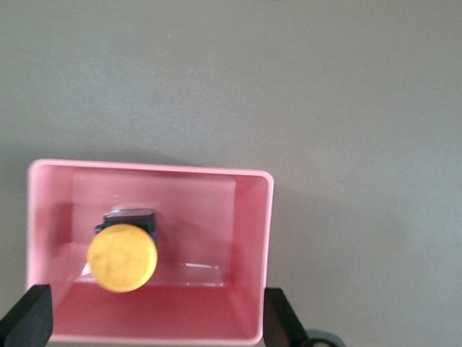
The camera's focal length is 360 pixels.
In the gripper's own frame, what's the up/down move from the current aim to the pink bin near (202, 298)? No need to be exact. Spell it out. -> six centimetres down
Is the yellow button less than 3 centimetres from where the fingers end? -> no
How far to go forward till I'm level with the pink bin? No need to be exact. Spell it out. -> eleven centimetres
